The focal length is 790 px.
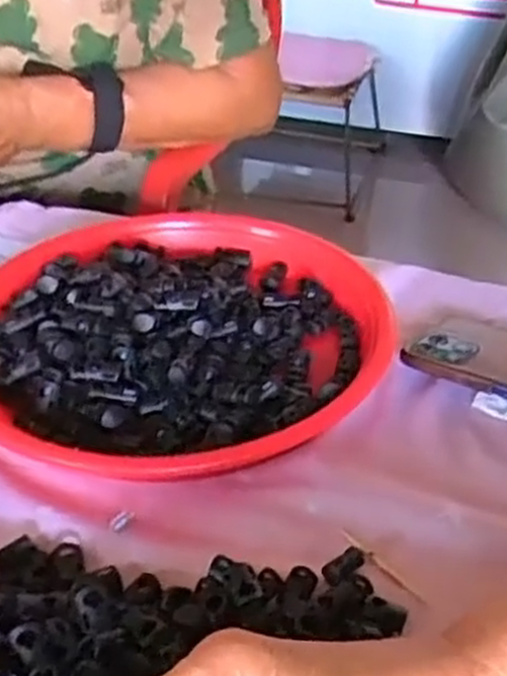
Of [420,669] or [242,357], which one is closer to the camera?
[420,669]

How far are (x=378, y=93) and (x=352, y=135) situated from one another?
11.8 centimetres

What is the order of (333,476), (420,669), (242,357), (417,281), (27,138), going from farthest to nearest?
(27,138) → (417,281) → (242,357) → (333,476) → (420,669)

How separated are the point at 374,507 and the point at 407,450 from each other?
43mm

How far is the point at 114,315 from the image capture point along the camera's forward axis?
0.483m

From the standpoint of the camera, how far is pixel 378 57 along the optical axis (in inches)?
74.61

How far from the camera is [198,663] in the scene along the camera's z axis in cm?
23.9

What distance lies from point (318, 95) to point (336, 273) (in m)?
1.267

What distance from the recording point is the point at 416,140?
2.010 m

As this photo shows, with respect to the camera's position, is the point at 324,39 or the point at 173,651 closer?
the point at 173,651

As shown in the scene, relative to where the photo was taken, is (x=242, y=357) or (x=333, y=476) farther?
(x=242, y=357)

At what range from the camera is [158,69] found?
0.729 meters

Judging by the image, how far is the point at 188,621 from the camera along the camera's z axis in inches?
12.60

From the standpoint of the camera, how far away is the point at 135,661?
0.307 m

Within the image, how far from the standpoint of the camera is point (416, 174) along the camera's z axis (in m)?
2.029

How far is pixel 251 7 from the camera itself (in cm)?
73.6

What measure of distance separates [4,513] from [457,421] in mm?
244

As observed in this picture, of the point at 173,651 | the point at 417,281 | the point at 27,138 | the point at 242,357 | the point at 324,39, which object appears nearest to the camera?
the point at 173,651

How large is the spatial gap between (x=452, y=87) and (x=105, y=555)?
5.809 ft

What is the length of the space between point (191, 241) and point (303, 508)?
0.849 feet

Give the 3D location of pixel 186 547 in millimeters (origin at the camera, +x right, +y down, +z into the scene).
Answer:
(-31, 101, 375)

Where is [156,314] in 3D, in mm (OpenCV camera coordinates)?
(-55, -12, 483)

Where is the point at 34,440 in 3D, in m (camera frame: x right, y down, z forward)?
(-0.106, 0.053, 0.407)
